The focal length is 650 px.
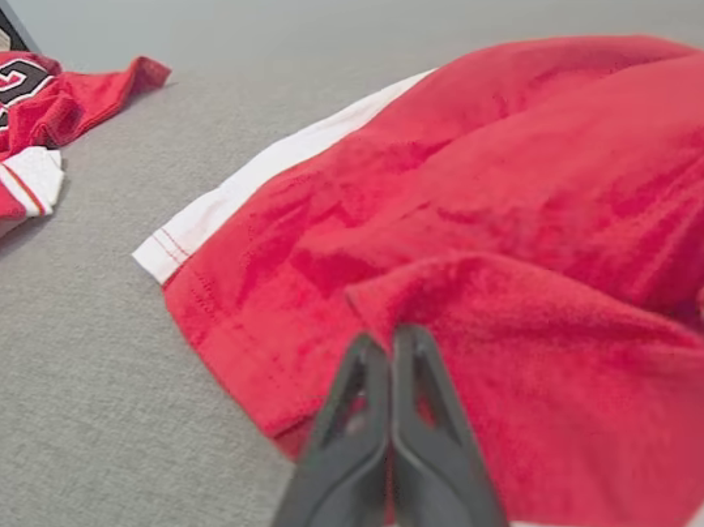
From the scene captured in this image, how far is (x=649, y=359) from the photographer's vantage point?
5.40 inches

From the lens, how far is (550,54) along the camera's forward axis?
0.823 ft

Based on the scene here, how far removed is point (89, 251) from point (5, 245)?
2.74 inches

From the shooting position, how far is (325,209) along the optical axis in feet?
0.860

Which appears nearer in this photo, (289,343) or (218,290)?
(289,343)

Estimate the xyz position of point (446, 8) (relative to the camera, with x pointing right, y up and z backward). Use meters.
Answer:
(0.101, 0.272, -0.676)

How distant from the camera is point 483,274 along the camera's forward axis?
6.37 inches

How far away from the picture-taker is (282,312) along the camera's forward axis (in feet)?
0.800

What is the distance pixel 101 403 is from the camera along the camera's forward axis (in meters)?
0.252

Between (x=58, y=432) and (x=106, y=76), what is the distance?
0.356 m

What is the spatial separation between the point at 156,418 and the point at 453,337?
0.130 m

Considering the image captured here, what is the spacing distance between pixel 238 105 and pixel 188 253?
0.175 metres

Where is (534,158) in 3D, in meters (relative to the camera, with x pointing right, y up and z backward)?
(0.052, 0.030, -0.181)

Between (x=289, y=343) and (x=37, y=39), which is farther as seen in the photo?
(x=37, y=39)

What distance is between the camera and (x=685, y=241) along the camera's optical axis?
0.149 meters

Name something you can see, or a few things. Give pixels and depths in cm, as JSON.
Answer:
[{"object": "garment", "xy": [589, 201], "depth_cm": 16.5}]

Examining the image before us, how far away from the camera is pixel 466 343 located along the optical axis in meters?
0.155

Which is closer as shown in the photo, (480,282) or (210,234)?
(480,282)
